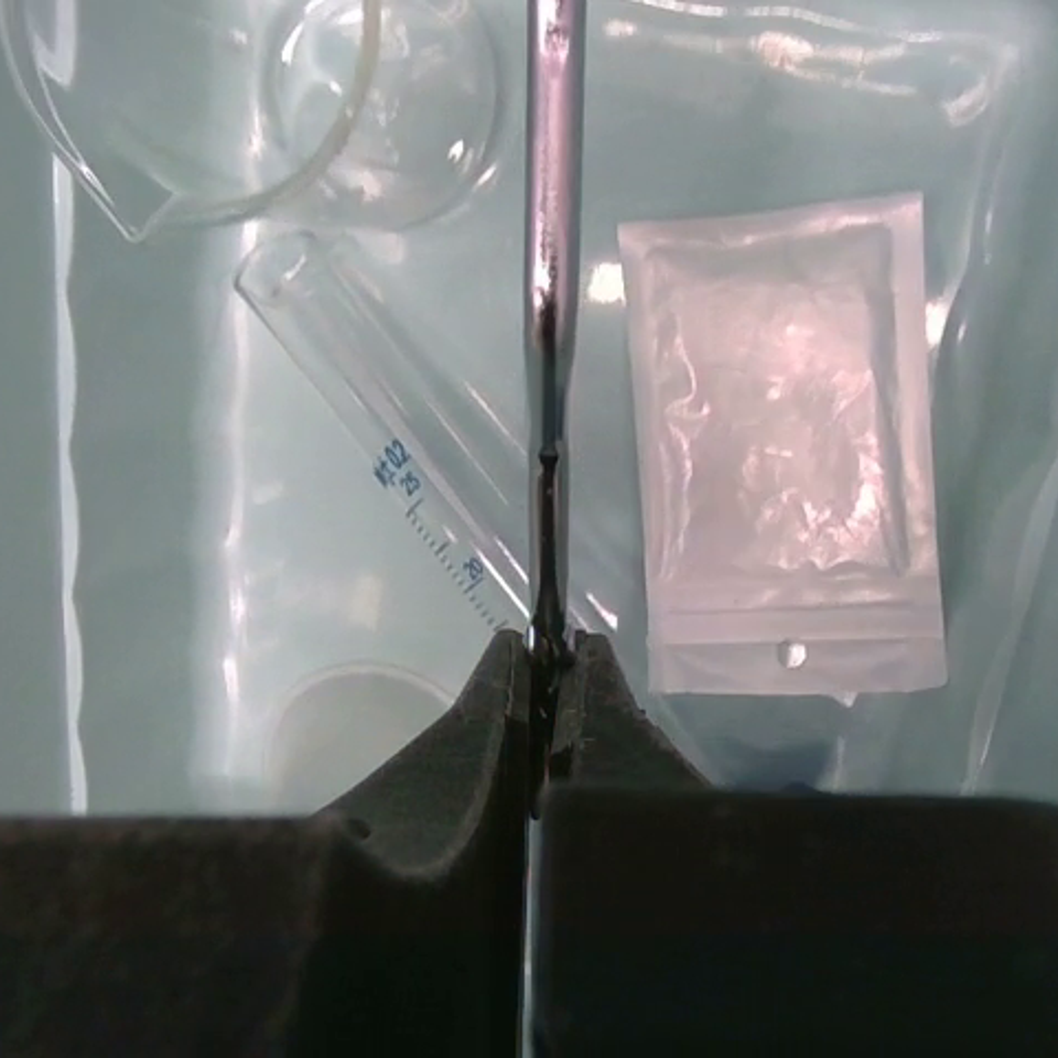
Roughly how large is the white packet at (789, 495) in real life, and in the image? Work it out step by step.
Actual size ≈ 10.4 cm
Opposite edges: (770, 212), (803, 696)
Size in the image = √((803 - 770)² + (696 - 212)²) = 485 px
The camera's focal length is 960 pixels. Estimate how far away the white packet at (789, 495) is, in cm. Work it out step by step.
Distance = focal length × actual size / size in the image = 960 × 10.4 / 485 = 20.6 cm
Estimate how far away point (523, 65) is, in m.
0.19
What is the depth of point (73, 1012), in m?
0.03
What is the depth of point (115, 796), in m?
0.21
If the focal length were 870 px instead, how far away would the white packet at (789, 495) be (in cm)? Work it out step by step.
Distance = focal length × actual size / size in the image = 870 × 10.4 / 485 = 18.7 cm
